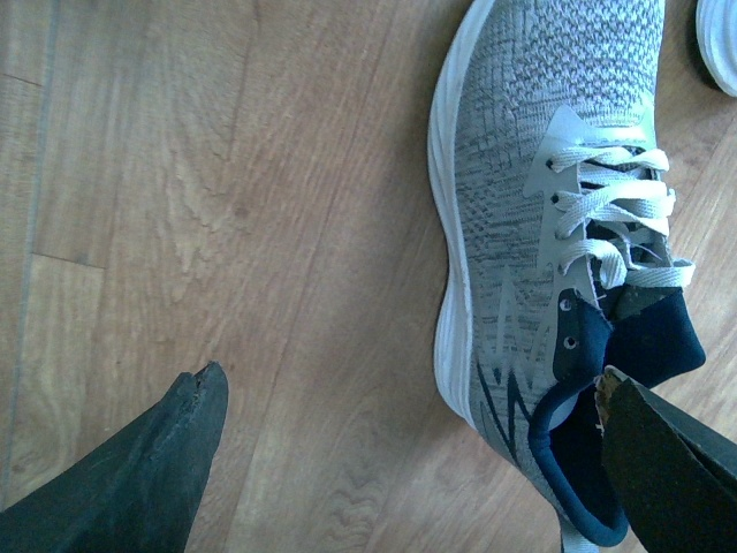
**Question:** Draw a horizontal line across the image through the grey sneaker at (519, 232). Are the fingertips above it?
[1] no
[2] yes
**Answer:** 1

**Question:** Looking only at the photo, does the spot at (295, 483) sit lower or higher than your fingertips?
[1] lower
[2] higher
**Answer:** 1

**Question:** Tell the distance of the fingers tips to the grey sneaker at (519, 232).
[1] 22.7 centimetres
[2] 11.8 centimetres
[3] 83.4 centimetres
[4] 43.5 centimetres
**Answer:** 2

